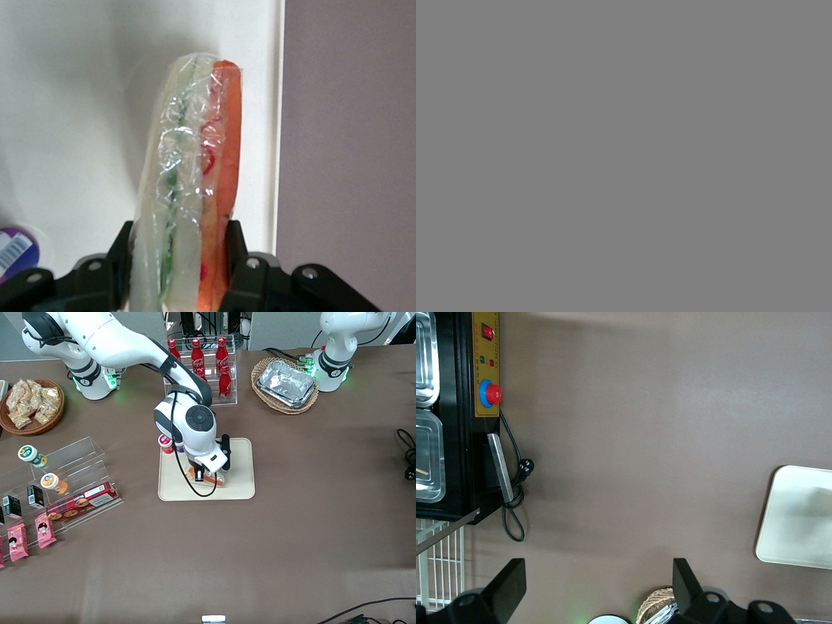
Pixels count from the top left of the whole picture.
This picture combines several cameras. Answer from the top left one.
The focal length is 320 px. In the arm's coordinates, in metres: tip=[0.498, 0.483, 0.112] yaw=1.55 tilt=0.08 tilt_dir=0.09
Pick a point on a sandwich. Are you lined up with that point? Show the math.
Sandwich: pixel (189, 181)
Spot straight below the gripper: (184, 234)
Offset right in the picture ≈ 0.003 m
Offset up in the picture ≈ 0.030 m
Picture right, in the arm's axes = (cos(yaw), sin(yaw)) = (cos(1.55), sin(1.55)) = (0.021, 1.000)
Picture up, in the arm's axes = (-sin(yaw), cos(yaw)) = (-1.000, 0.021)
Move = offset right × picture right + offset up × picture up = 0.003 × (0.021, 1.000) + 0.030 × (-1.000, 0.021) = (-0.030, 0.004) m
Goal = tip + move = (0.498, 0.483) + (-0.030, 0.004) = (0.468, 0.487) m
Length of the move = √((-0.030)² + 0.004²) = 0.030 m
Lined up (within 0.02 m)? 0.030 ≥ 0.02, so no
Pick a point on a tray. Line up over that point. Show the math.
Tray: pixel (61, 50)
Spot straight below the gripper: (184, 234)
Offset right in the picture ≈ -0.101 m
Offset up in the picture ≈ 0.091 m
Picture right, in the arm's axes = (cos(yaw), sin(yaw)) = (cos(1.55), sin(1.55)) = (0.021, 1.000)
Picture up, in the arm's axes = (-sin(yaw), cos(yaw)) = (-1.000, 0.021)
Move = offset right × picture right + offset up × picture up = -0.101 × (0.021, 1.000) + 0.091 × (-1.000, 0.021) = (-0.093, -0.099) m
Goal = tip + move = (0.498, 0.483) + (-0.093, -0.099) = (0.405, 0.384) m
Length of the move = √((-0.093)² + (-0.099)²) = 0.136 m
Lined up before the move (within 0.02 m)? 0.136 ≥ 0.02, so no
